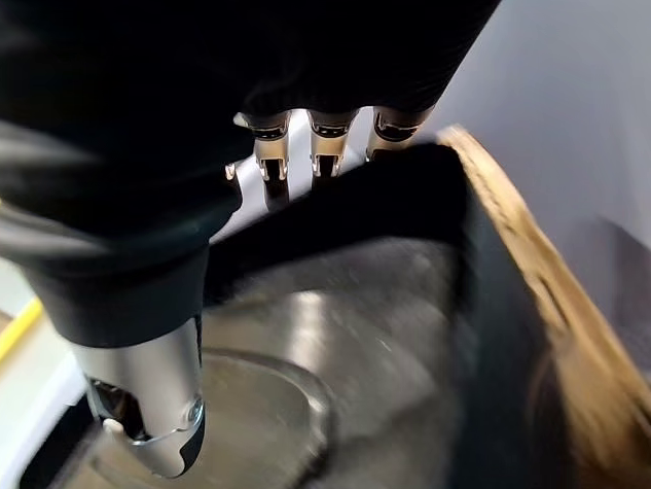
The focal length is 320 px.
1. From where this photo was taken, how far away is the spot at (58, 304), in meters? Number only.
0.059
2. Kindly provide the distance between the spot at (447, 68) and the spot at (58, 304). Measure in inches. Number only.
3.8
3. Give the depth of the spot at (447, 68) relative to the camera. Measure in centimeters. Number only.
7.8
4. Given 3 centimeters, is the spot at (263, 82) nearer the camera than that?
No.
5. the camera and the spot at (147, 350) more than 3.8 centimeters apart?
Yes.
